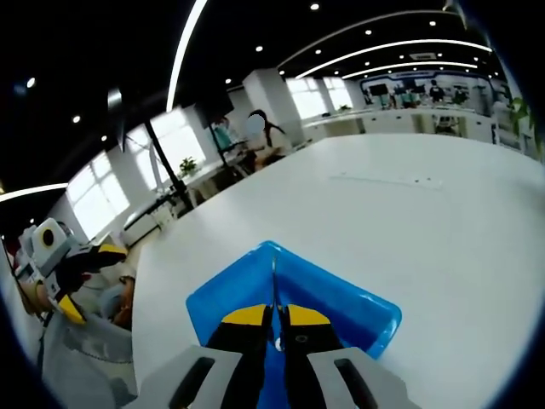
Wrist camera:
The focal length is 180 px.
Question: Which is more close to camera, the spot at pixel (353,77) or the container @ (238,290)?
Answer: container @ (238,290)

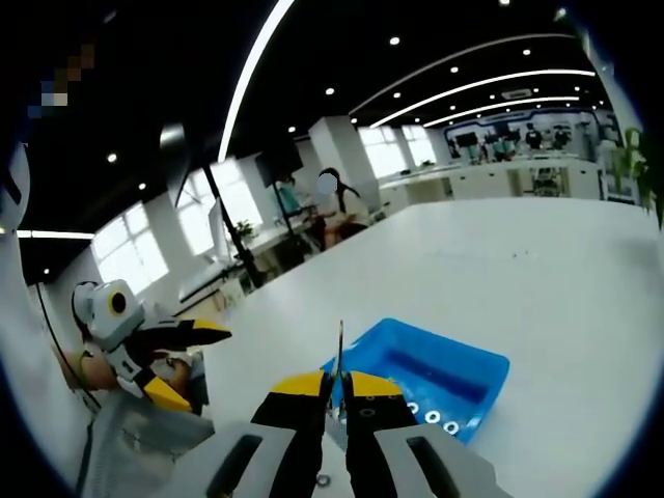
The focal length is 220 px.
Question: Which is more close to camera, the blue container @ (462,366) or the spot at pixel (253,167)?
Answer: blue container @ (462,366)

